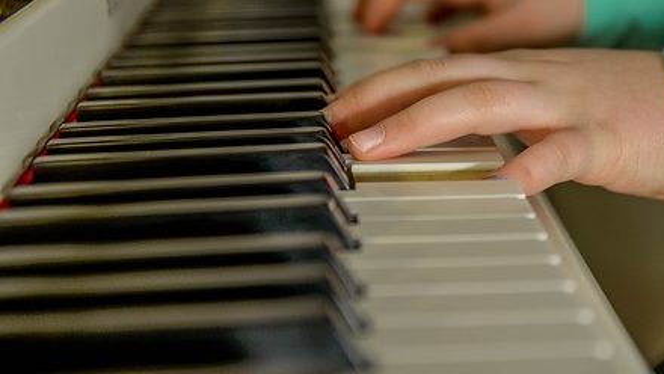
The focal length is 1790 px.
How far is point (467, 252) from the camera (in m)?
0.448
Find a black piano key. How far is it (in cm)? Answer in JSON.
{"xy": [180, 189], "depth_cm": 46.7}
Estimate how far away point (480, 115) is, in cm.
50.0
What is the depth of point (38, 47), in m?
0.502
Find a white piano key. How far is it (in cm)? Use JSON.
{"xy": [488, 346], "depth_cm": 40.5}
